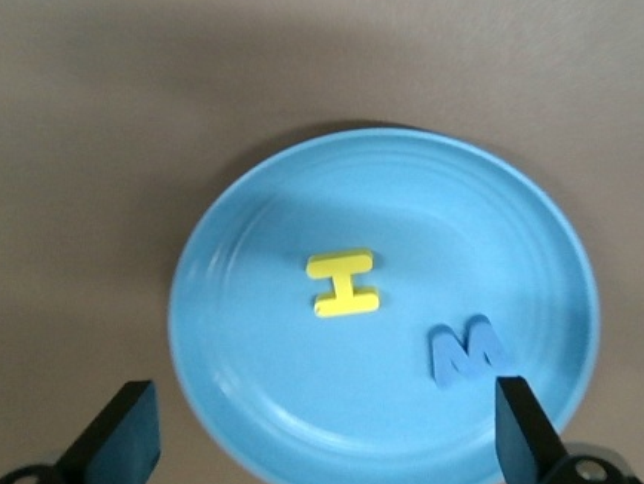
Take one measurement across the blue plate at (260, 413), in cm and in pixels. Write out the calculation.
Real span ≈ 19.7 cm
Edge pixels: (225, 451), (538, 188)
Span in the image = √((538 − 225)² + (451 − 188)²) = 409 px
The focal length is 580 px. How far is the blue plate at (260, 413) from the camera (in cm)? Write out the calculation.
Depth = focal length × real span / span in the image = 580 × 19.7 / 409 = 27.9 cm
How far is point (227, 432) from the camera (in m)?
0.283
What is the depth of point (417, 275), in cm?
27.7
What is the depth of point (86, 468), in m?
0.113
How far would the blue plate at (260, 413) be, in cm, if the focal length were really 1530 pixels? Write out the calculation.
Depth = focal length × real span / span in the image = 1530 × 19.7 / 409 = 73.7 cm
